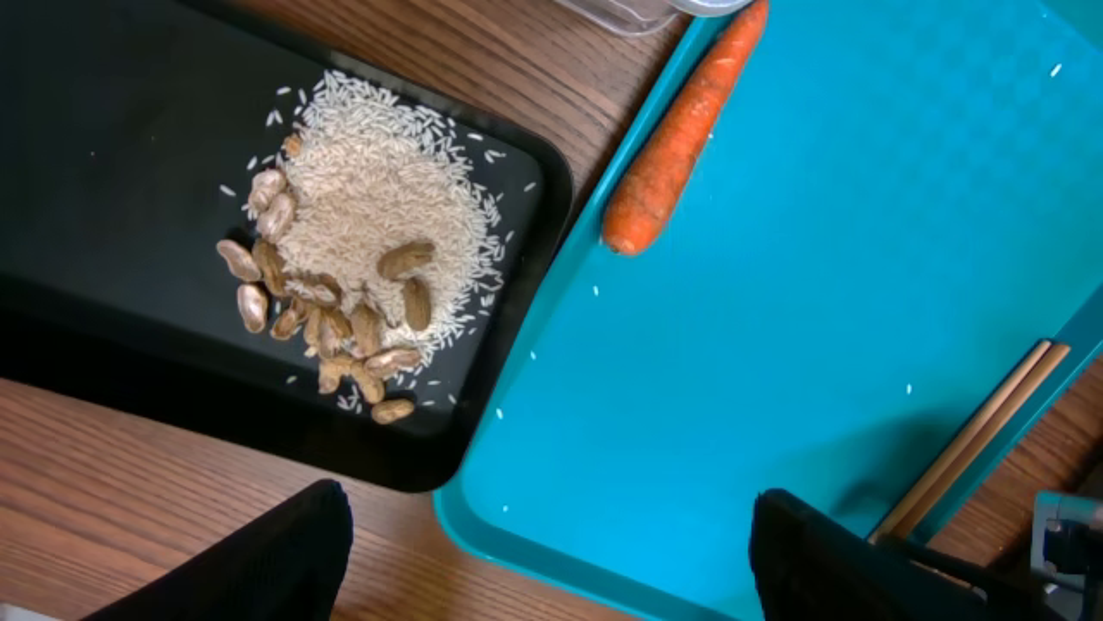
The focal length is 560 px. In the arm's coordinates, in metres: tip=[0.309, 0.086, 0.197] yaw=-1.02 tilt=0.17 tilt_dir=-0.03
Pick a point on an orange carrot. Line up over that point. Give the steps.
Orange carrot: pixel (652, 183)
Going straight down, the gripper lands at: (514, 257)
Gap right in the picture ≈ 0.063 m
Gap up in the picture ≈ 0.039 m
Picture right, in the arm's axes = (cos(yaw), sin(yaw)) = (cos(-1.02), sin(-1.02)) = (0.523, -0.852)
Picture up, in the arm's axes = (-sin(yaw), cos(yaw)) = (0.852, 0.523)
Move = gap right * picture right + gap up * picture up = 0.063 * (0.523, -0.852) + 0.039 * (0.852, 0.523) = (0.066, -0.033) m
Target = tip + move = (0.309, 0.086) + (0.066, -0.033) = (0.375, 0.053) m
Length of the move = sqrt(0.066^2 + (-0.033)^2) = 0.074 m
Lined up already (within 0.02 m)? 0.074 >= 0.02, so no
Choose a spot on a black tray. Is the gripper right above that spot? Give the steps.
Black tray: pixel (143, 83)
Going straight down, the gripper lands at: (514, 257)
Gap right in the picture ≈ -0.163 m
Gap up in the picture ≈ 0.080 m
Picture right, in the arm's axes = (cos(yaw), sin(yaw)) = (cos(-1.02), sin(-1.02)) = (0.523, -0.852)
Picture up, in the arm's axes = (-sin(yaw), cos(yaw)) = (0.852, 0.523)
Move = gap right * picture right + gap up * picture up = -0.163 * (0.523, -0.852) + 0.080 * (0.852, 0.523) = (-0.017, 0.181) m
Target = tip + move = (0.309, 0.086) + (-0.017, 0.181) = (0.292, 0.267) m
Length of the move = sqrt((-0.017)^2 + 0.181^2) = 0.182 m
Lined up (within 0.02 m)? 0.182 >= 0.02, so no
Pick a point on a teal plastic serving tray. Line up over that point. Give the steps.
Teal plastic serving tray: pixel (779, 354)
Going straight down, the gripper lands at: (514, 257)
Gap right in the picture ≈ 0.149 m
Gap up in the picture ≈ -0.057 m
Picture right, in the arm's axes = (cos(yaw), sin(yaw)) = (cos(-1.02), sin(-1.02)) = (0.523, -0.852)
Picture up, in the arm's axes = (-sin(yaw), cos(yaw)) = (0.852, 0.523)
Move = gap right * picture right + gap up * picture up = 0.149 * (0.523, -0.852) + (-0.057) * (0.852, 0.523) = (0.029, -0.157) m
Target = tip + move = (0.309, 0.086) + (0.029, -0.157) = (0.338, -0.071) m
Length of the move = sqrt(0.029^2 + (-0.157)^2) = 0.160 m
Lined up already (within 0.02 m)? 0.160 >= 0.02, so no
